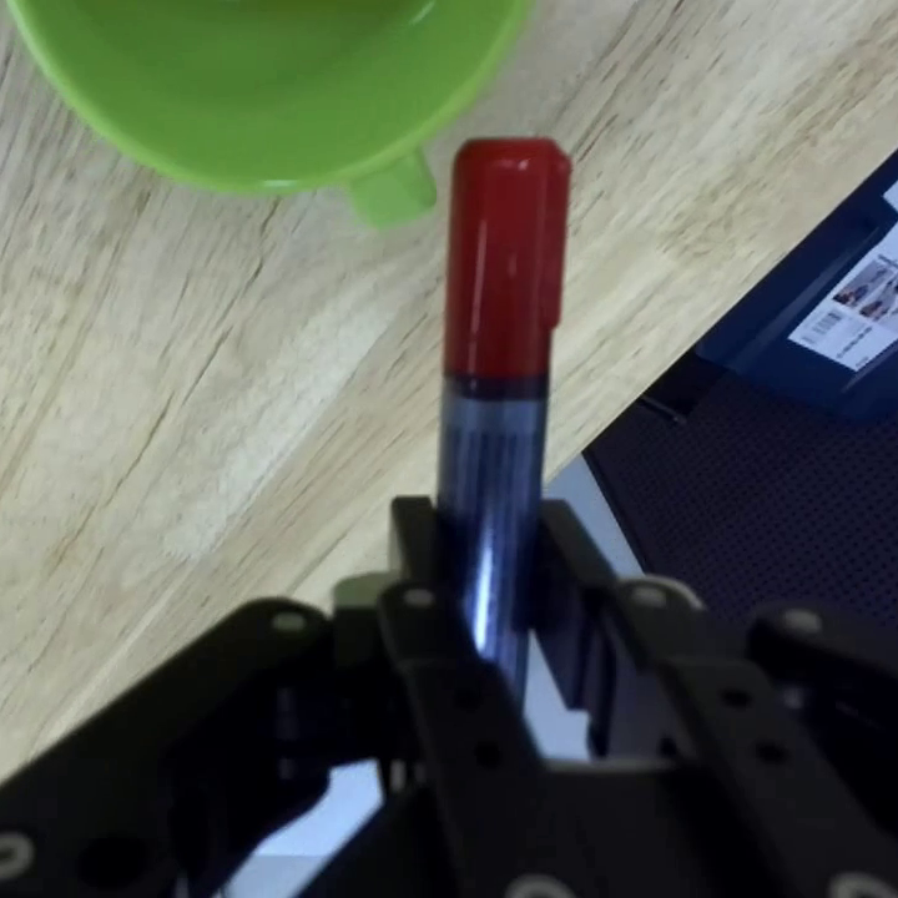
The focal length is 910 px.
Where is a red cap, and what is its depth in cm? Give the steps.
Pixel: (513, 172)
Edges: (498, 377), (513, 139)
Apparent span = sqrt((513 - 498)**2 + (377 - 139)**2) = 238 px
True span ~ 3.7 cm
Distance = focal length * true span / apparent span = 910 * 3.7 / 238 = 14.1 cm
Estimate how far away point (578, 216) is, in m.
0.30
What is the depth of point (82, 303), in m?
0.29
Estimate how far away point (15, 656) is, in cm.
43.1
